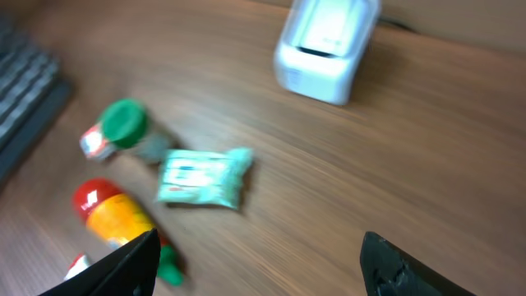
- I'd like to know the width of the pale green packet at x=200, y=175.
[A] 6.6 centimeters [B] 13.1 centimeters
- [A] 6.6 centimeters
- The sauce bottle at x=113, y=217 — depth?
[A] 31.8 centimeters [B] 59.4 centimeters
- [A] 31.8 centimeters
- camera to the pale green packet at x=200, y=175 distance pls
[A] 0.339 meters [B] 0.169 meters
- [A] 0.339 meters
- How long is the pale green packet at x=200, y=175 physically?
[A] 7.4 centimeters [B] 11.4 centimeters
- [B] 11.4 centimeters
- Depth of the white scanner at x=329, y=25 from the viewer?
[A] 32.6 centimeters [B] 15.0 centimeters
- [A] 32.6 centimeters
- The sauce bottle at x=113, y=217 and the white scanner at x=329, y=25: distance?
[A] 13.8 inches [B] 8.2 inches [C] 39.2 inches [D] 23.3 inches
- [A] 13.8 inches
